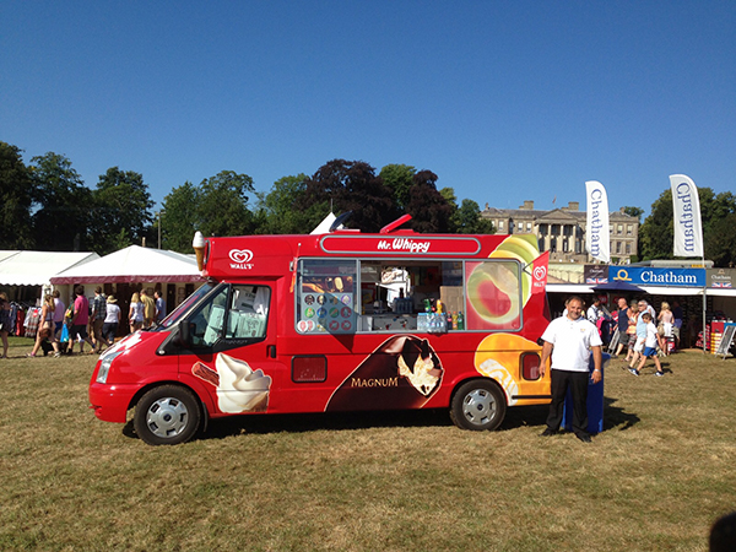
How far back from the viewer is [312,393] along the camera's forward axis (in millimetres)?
7098

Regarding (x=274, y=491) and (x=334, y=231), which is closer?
(x=274, y=491)

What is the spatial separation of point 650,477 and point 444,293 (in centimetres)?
311

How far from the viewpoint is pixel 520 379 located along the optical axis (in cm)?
754

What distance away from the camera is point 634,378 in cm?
1309

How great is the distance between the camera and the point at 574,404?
23.8ft

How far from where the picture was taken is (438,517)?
482cm

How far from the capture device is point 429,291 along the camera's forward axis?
7719mm

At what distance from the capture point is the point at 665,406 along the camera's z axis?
31.7ft

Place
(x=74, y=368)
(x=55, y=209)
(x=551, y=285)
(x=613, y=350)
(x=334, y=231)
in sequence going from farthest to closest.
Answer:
(x=55, y=209), (x=551, y=285), (x=613, y=350), (x=74, y=368), (x=334, y=231)

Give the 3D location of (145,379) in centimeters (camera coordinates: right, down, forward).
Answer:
(-258, 120, 679)

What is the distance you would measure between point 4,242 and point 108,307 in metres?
40.0

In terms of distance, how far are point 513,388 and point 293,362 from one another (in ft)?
9.29

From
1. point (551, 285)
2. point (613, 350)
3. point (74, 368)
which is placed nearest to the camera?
point (74, 368)

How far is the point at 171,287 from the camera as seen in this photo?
79.5 ft

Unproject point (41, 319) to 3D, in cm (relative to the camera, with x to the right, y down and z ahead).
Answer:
(-865, 115, 1548)

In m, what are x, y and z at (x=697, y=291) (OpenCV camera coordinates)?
(11.39, 0.53, 20.23)

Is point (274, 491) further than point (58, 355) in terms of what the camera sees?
No

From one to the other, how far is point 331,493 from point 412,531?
107 centimetres

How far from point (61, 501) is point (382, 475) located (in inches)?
115

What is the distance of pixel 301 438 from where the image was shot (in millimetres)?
7305

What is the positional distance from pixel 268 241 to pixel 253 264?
34cm

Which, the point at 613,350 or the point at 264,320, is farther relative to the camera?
the point at 613,350
